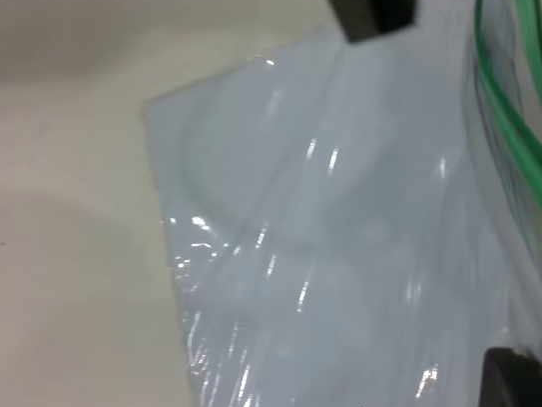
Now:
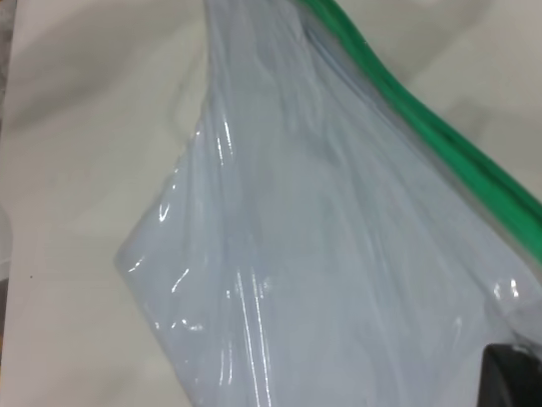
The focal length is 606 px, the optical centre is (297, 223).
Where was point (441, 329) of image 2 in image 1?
out of view
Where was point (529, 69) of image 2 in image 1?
out of view
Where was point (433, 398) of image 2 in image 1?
out of view
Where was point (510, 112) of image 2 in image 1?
out of view
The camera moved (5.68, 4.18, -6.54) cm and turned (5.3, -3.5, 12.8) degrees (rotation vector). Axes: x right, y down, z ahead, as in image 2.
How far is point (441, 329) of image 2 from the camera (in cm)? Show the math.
In image 1: out of view, so can't triangulate
Depth: about 26.8 cm
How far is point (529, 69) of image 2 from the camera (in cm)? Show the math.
In image 1: out of view, so can't triangulate
Depth: about 32.2 cm
